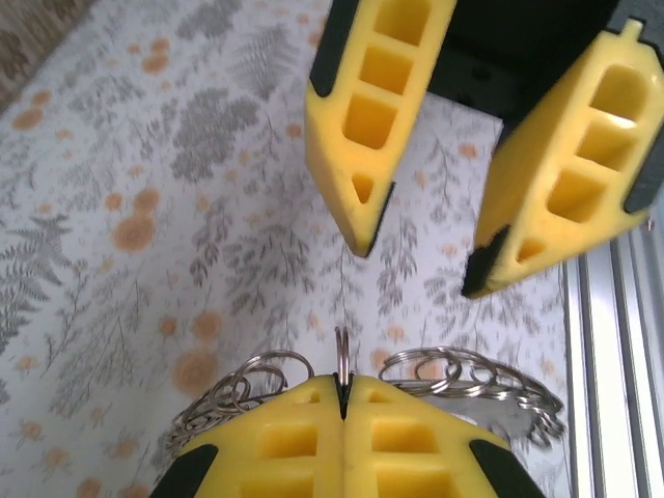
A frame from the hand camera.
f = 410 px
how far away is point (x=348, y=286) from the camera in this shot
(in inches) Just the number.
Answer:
15
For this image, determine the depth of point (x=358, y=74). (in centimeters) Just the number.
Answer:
9
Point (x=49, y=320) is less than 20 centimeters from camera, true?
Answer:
no
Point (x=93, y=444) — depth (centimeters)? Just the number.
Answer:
33
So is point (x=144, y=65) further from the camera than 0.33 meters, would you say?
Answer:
yes
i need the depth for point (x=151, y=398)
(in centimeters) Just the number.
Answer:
35
